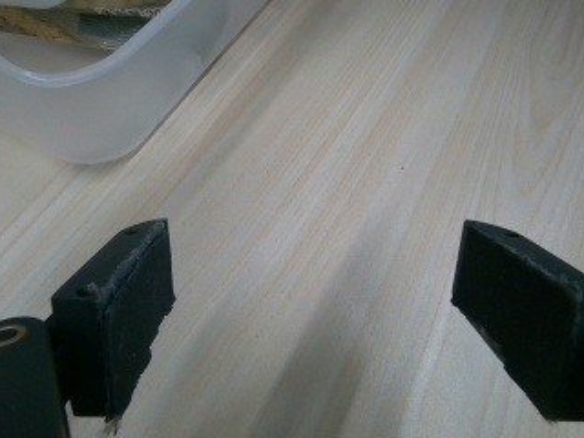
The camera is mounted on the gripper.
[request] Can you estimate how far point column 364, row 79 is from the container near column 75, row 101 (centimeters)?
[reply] 13.0 centimeters
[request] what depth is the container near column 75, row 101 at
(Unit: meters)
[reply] 0.104 meters
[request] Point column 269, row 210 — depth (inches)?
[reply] 5.8 inches
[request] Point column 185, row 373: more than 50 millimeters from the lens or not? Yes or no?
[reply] Yes
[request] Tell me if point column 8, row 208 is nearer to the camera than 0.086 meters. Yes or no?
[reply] No
